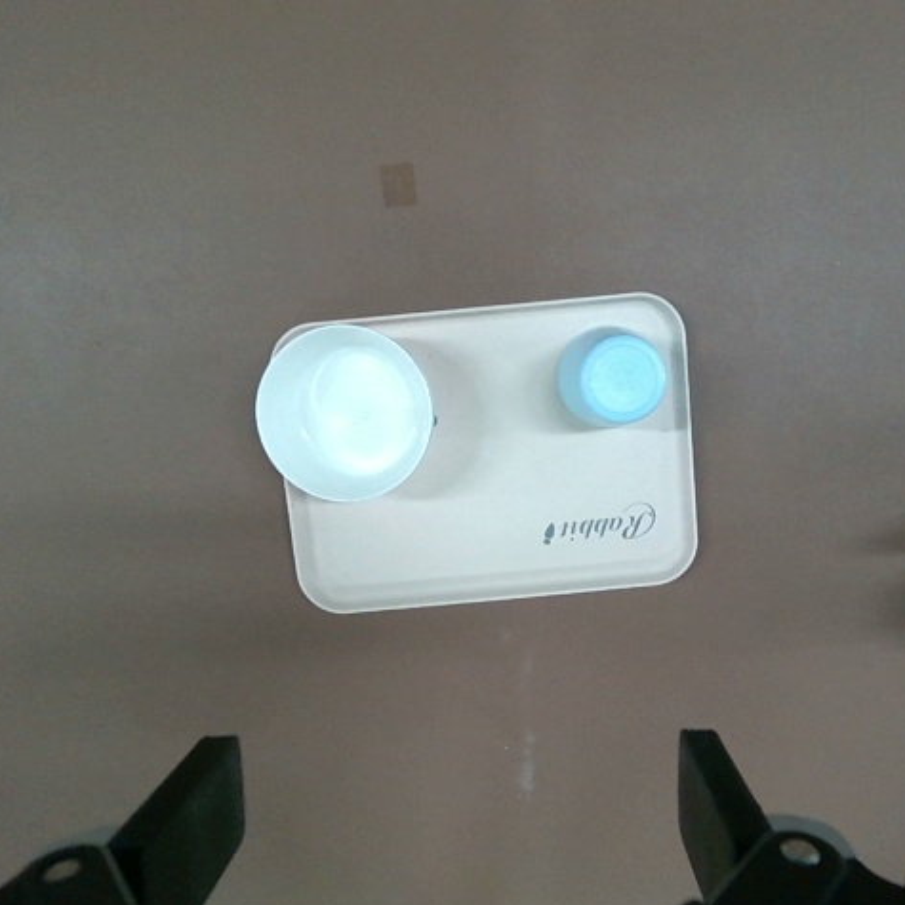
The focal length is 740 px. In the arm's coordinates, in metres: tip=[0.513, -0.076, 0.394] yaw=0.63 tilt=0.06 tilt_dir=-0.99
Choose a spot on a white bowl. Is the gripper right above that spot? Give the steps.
White bowl: at (341, 401)
Spot straight below the gripper: (499, 468)
Gap right in the picture ~ -0.113 m
Gap up in the picture ~ 0.054 m
Picture right, in the arm's axes = (cos(yaw), sin(yaw)) = (cos(0.63), sin(0.63)) = (0.808, 0.589)
Picture up, in the arm's axes = (-sin(yaw), cos(yaw)) = (-0.589, 0.808)
Move = gap right * picture right + gap up * picture up = -0.113 * (0.808, 0.589) + 0.054 * (-0.589, 0.808) = (-0.123, -0.023) m
Goal = tip + move = (0.513, -0.076) + (-0.123, -0.023) = (0.390, -0.099) m
Distance to move = sqrt((-0.123)**2 + (-0.023)**2) = 0.125 m
Lined up (within 0.02 m)? 0.125 >= 0.02, so no
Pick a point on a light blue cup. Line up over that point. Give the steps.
Light blue cup: at (612, 380)
Spot straight below the gripper: (499, 468)
Gap right in the picture ~ 0.073 m
Gap up in the picture ~ 0.068 m
Picture right, in the arm's axes = (cos(yaw), sin(yaw)) = (cos(0.63), sin(0.63)) = (0.808, 0.589)
Picture up, in the arm's axes = (-sin(yaw), cos(yaw)) = (-0.589, 0.808)
Move = gap right * picture right + gap up * picture up = 0.073 * (0.808, 0.589) + 0.068 * (-0.589, 0.808) = (0.019, 0.098) m
Goal = tip + move = (0.513, -0.076) + (0.019, 0.098) = (0.532, 0.022) m
Distance to move = sqrt(0.019**2 + 0.098**2) = 0.100 m
Lined up before the move (within 0.02 m)? 0.100 >= 0.02, so no
